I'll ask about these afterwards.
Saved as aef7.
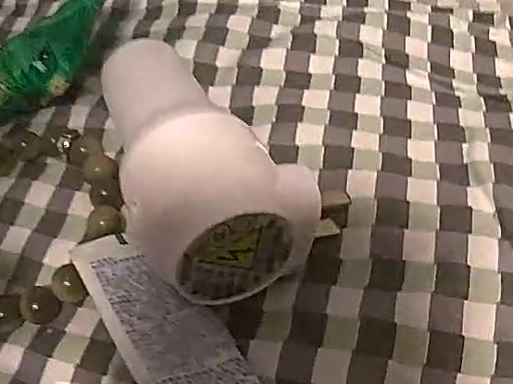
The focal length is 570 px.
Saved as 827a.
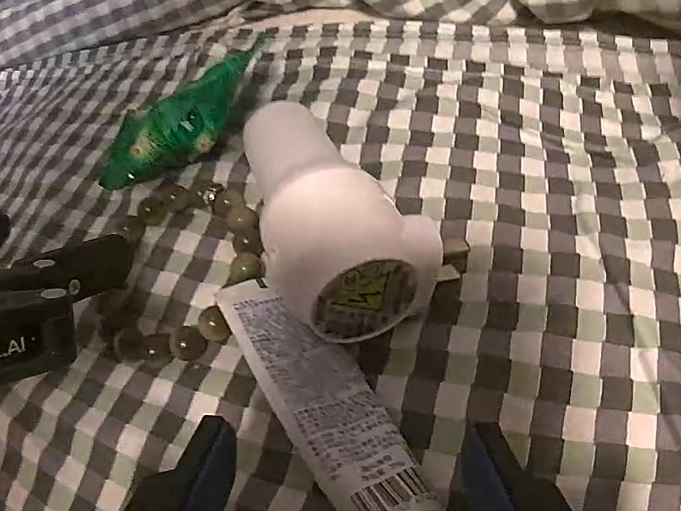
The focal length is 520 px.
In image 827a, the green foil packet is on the left.
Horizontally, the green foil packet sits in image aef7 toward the left.
